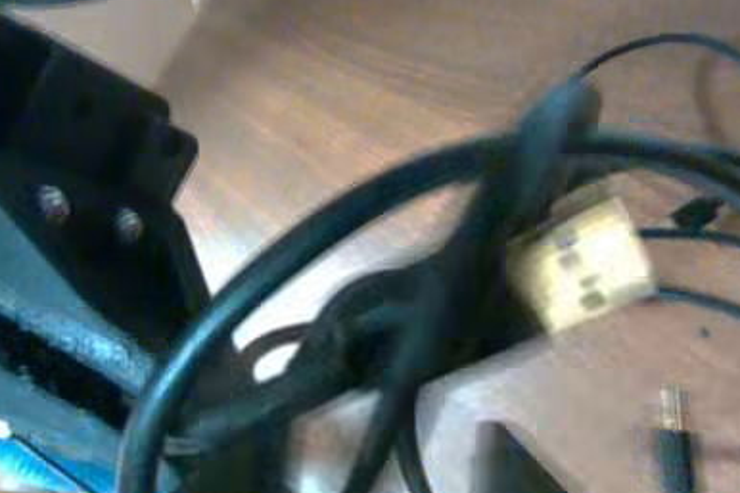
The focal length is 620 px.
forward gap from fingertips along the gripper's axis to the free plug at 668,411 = 18.0 cm
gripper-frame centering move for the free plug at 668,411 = right 14.9 cm / down 15.1 cm
